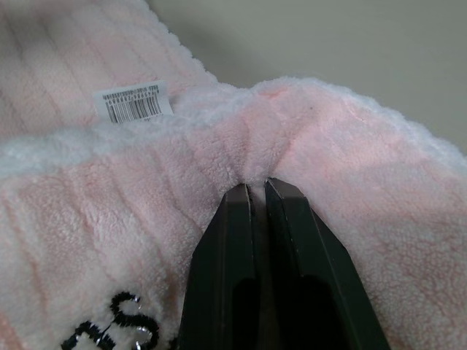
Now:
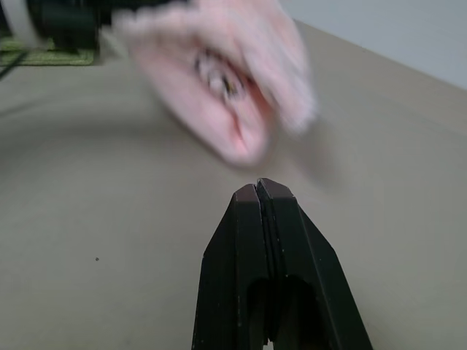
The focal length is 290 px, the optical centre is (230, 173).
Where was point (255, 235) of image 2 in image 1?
on the gripper
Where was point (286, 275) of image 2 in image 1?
on the gripper
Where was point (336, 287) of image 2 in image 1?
on the gripper
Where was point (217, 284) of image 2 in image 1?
on the gripper
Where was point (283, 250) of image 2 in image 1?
on the gripper
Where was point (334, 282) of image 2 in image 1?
on the gripper
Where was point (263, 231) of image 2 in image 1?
on the gripper
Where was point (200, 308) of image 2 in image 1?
on the gripper
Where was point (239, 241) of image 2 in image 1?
on the gripper
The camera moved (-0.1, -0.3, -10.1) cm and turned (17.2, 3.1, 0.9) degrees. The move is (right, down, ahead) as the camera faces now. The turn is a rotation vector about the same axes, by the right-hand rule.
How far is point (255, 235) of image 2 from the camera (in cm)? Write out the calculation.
Same point in image 1: it moves with the camera, so can't triangulate
Depth ≈ 6.7 cm
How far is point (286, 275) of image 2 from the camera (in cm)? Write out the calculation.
Same point in image 1: it moves with the camera, so can't triangulate
Depth ≈ 5.9 cm
